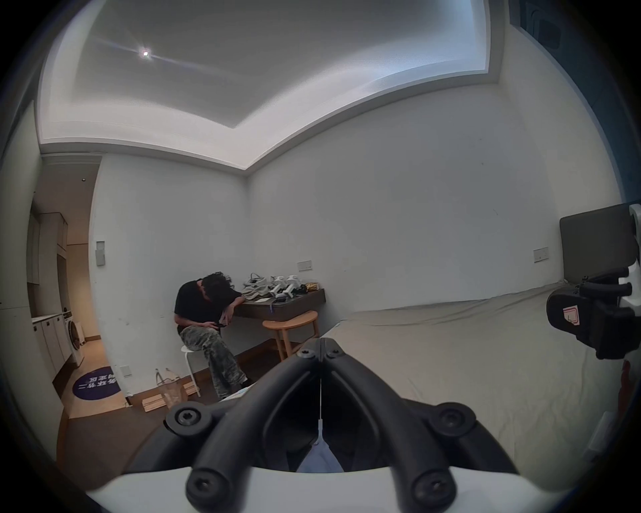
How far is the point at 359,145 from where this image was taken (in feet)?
5.110

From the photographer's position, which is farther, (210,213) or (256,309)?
(210,213)

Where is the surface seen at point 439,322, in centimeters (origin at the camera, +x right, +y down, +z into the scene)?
(75.2, 41.2, 101.2)

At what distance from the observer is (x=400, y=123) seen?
4.361 ft

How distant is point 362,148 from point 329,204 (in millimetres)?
629

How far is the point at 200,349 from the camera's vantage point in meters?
1.124

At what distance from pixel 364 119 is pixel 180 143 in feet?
6.596

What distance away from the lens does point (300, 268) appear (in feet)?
6.566

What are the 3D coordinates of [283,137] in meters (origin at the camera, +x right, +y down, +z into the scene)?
(-0.436, -1.395, 1.897)

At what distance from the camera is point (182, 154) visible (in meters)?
1.500

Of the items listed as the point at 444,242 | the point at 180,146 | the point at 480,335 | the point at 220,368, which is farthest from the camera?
the point at 180,146

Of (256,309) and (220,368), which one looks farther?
(256,309)

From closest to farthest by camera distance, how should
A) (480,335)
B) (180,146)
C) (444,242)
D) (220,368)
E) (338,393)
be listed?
(338,393), (480,335), (220,368), (444,242), (180,146)

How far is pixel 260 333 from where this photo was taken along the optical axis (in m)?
2.205

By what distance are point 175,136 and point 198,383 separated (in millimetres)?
2649

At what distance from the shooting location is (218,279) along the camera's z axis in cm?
138.1

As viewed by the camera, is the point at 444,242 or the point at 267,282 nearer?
the point at 444,242

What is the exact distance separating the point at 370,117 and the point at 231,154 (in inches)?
68.85

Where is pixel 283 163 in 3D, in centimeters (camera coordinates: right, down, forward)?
(-43.6, -110.7, 204.5)

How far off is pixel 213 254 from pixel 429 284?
6.973 ft

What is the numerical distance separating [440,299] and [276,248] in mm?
1768

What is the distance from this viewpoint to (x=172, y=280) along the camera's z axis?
1.440 meters

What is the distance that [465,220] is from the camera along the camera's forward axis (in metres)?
1.157
